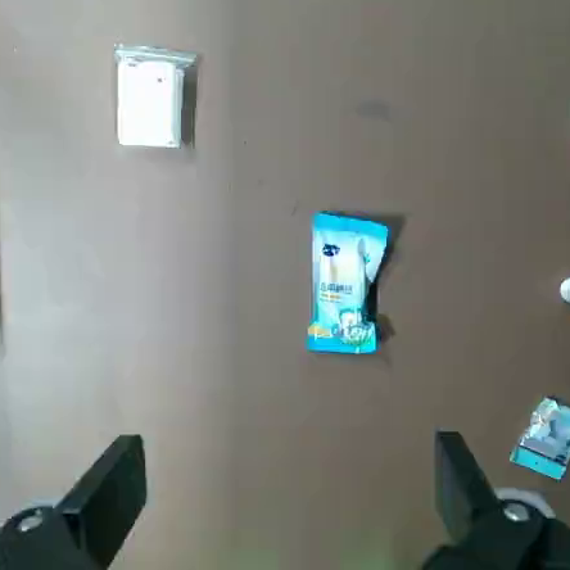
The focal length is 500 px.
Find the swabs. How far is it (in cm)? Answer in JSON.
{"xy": [339, 299], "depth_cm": 61.8}
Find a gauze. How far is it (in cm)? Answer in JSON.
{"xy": [150, 107], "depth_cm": 58.4}
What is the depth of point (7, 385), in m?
0.667
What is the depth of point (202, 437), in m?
0.670
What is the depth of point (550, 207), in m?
0.611
